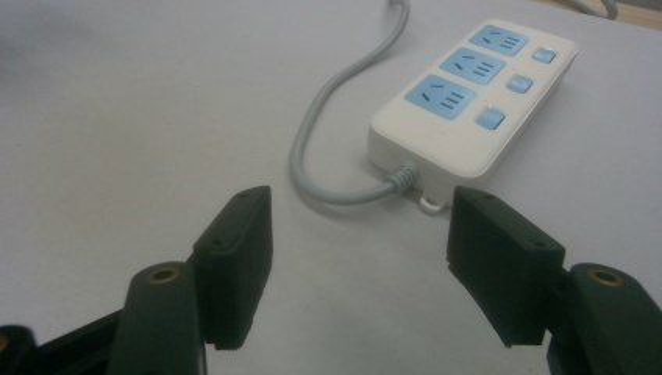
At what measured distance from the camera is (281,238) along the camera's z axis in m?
0.18

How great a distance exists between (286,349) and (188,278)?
100mm

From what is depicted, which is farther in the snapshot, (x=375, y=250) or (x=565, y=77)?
(x=565, y=77)

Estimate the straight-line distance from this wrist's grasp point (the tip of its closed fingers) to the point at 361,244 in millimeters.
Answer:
72

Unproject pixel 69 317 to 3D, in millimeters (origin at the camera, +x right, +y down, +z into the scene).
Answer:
(-124, 62, 161)

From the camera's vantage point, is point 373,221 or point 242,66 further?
point 242,66

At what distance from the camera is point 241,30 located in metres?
0.32

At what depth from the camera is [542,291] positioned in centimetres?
7.0

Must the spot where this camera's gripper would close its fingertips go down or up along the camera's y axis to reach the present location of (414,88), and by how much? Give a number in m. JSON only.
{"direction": "up", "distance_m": 0.069}

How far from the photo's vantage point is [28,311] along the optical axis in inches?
6.41

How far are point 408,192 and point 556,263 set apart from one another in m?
0.13

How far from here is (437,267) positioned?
17.1 centimetres

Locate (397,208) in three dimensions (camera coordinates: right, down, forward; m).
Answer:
(0.038, 0.012, 0.193)

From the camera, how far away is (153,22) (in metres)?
0.34

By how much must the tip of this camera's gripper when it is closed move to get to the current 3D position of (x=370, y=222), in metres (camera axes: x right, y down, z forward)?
(0.014, 0.013, 0.076)

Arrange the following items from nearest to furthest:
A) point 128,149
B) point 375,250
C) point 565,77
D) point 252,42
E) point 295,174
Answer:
1. point 375,250
2. point 295,174
3. point 128,149
4. point 565,77
5. point 252,42

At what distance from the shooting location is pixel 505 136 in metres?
0.18

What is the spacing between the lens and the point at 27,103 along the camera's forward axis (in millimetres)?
264

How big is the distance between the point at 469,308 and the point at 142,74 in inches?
11.74

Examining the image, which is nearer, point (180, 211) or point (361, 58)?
point (180, 211)

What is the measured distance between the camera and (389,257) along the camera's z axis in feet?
0.57

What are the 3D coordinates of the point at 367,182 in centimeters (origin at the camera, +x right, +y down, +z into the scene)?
(2.3, -0.3, 20.7)

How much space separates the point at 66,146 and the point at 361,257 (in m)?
0.22

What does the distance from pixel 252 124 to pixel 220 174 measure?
4.8cm

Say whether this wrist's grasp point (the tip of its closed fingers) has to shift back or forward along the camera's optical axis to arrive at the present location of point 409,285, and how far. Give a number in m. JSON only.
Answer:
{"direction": "forward", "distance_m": 0.053}

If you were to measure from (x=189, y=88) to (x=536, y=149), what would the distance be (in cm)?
25.7

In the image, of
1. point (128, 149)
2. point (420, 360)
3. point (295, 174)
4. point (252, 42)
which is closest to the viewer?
point (420, 360)
